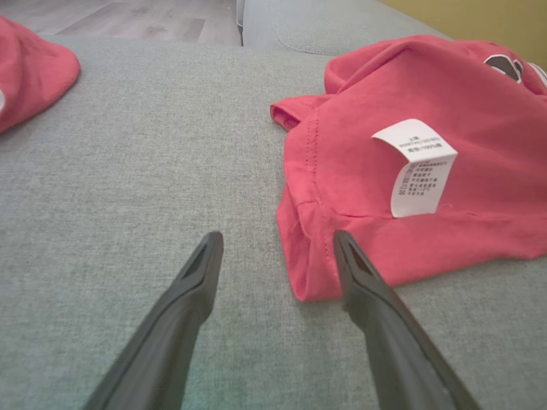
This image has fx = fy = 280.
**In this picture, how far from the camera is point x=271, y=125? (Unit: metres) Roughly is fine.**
~0.19 metres

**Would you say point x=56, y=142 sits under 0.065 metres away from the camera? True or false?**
false

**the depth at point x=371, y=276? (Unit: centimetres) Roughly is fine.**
~8 centimetres

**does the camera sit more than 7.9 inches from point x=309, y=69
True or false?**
true

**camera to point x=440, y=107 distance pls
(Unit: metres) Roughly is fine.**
~0.15 metres

